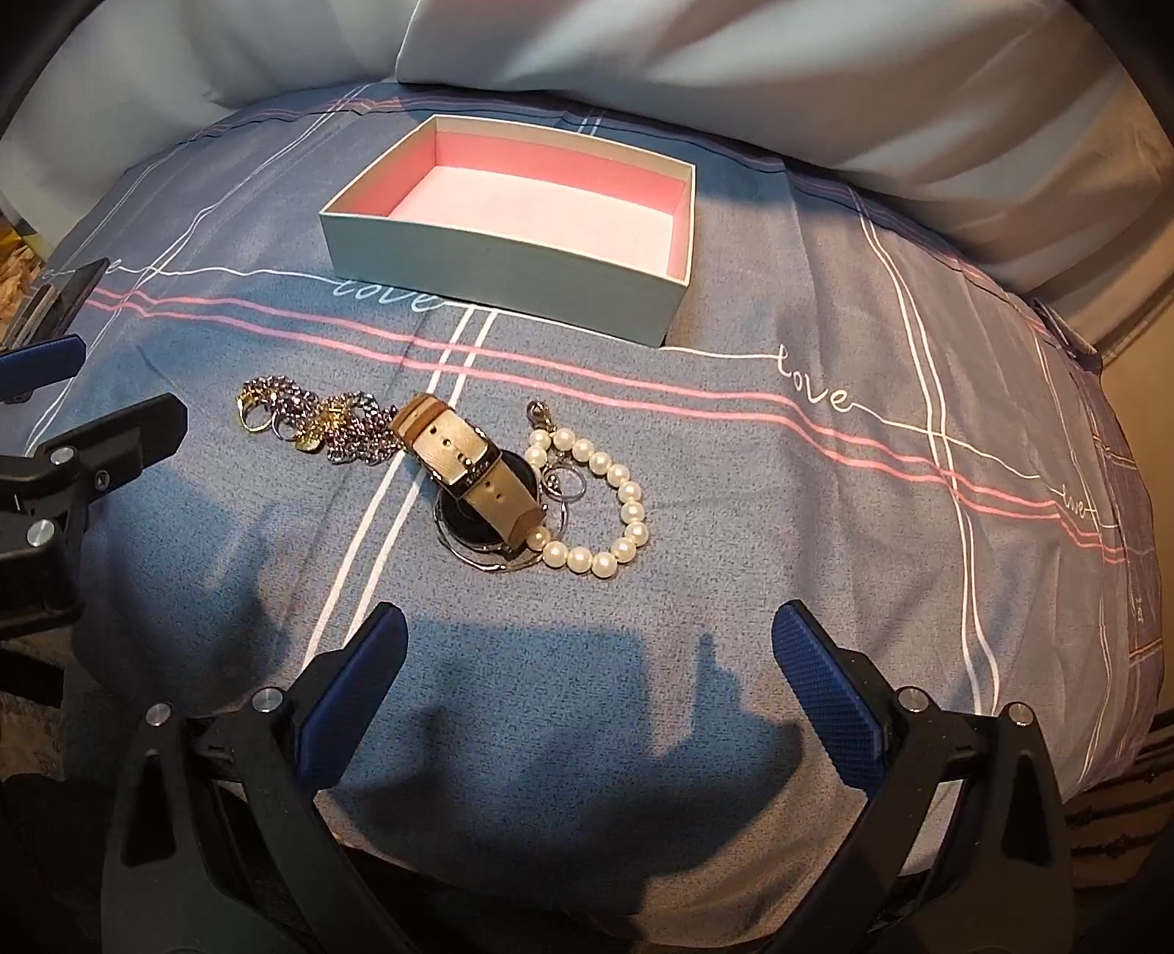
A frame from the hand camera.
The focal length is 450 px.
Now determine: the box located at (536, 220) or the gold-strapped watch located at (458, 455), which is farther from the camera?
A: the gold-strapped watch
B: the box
B: the box
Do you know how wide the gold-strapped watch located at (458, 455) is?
1.9 cm
